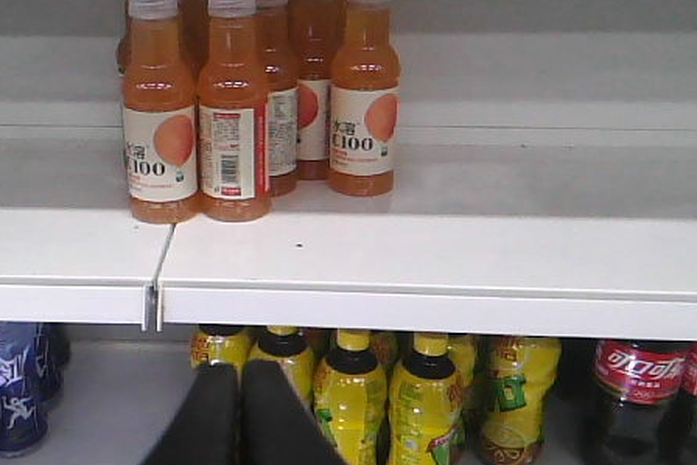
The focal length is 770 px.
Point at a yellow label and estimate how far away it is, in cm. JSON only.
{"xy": [422, 405], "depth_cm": 68.7}
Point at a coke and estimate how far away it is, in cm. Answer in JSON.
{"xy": [637, 374], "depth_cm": 73.6}
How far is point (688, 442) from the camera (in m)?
0.77
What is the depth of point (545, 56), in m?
0.83
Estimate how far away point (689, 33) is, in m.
0.81
